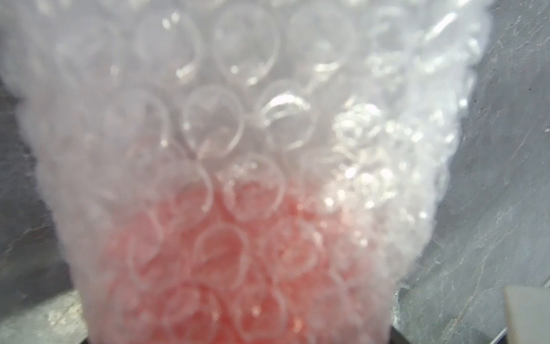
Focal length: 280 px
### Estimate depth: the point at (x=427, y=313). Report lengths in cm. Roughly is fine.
Roughly 27 centimeters

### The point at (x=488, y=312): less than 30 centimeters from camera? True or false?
False

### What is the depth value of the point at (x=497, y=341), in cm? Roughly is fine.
Roughly 40 centimeters

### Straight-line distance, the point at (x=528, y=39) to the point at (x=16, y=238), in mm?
Roughly 387 millimeters

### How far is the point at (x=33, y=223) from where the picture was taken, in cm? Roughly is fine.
Roughly 9 centimeters

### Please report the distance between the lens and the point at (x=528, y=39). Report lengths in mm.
Roughly 283 millimeters

